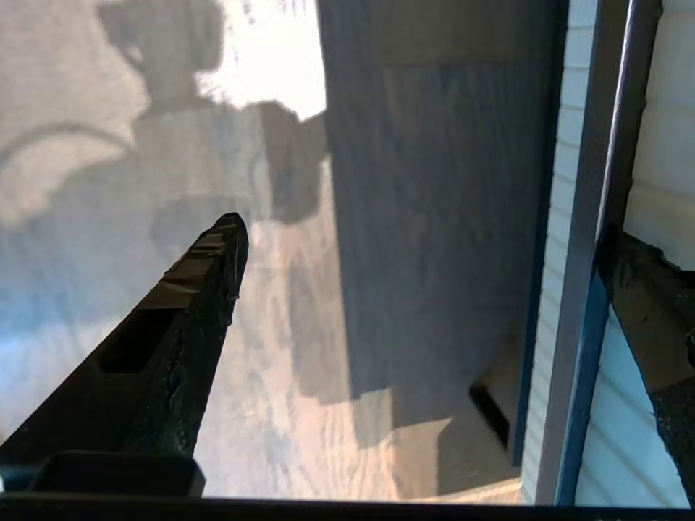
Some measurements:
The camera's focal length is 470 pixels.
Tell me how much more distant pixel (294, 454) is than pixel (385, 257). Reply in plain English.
It's 64 mm farther away.
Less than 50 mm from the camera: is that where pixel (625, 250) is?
No
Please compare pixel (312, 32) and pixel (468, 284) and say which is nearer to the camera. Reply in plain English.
Pixel (312, 32), it seems.
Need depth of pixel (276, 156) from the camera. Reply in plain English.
Roughly 374 mm from the viewpoint.
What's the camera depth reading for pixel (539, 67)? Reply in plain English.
That's 383 mm.
